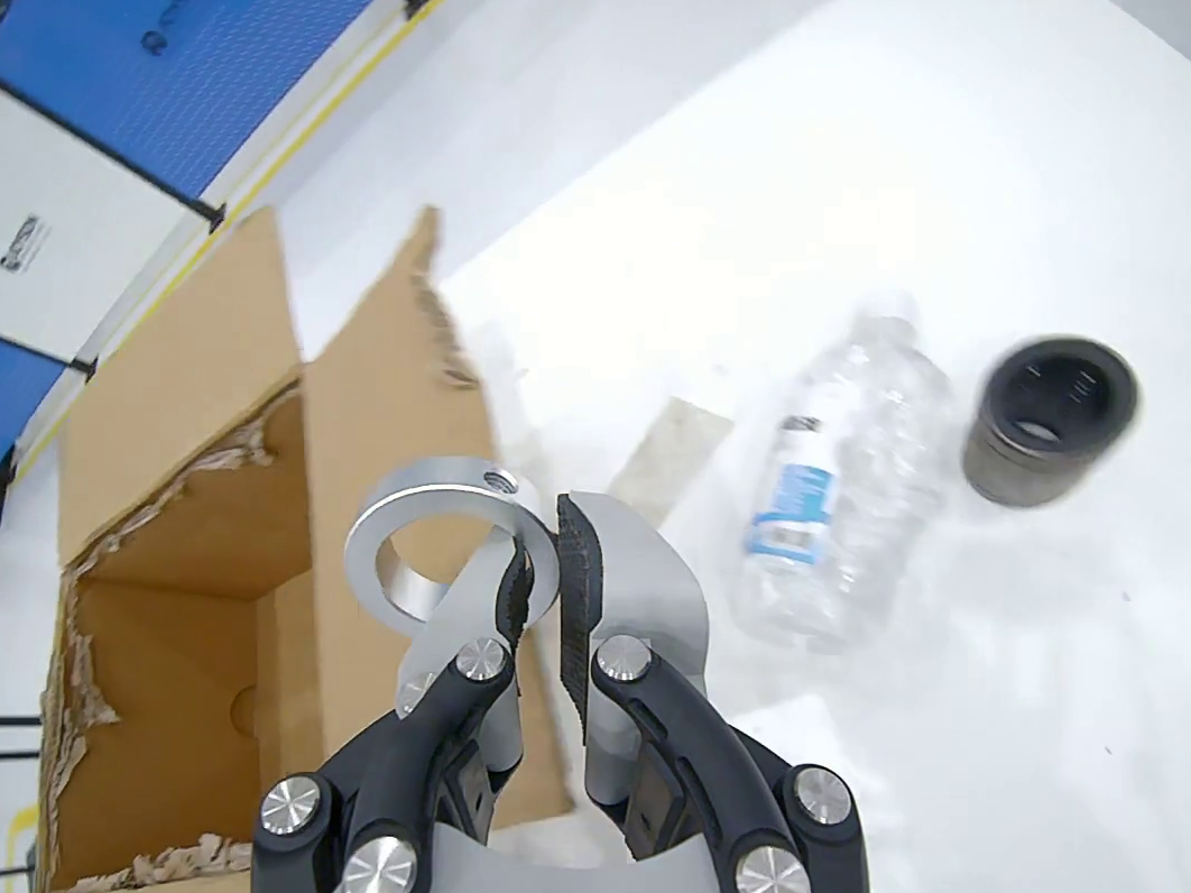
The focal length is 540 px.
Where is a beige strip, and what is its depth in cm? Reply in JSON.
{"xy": [676, 449], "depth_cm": 34.6}
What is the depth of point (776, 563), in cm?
24.6
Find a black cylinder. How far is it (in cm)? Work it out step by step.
Pixel: (1051, 420)
Edges: (991, 374), (1095, 465)
Apparent size = sqrt((1095 - 991)^2 + (465 - 374)^2) = 138 px
Physical size ≈ 5.1 cm
Distance from the camera = focal length * physical size / apparent size = 540 * 5.1 / 138 = 20.0 cm
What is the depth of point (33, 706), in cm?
239.8
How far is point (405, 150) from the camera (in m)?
1.969
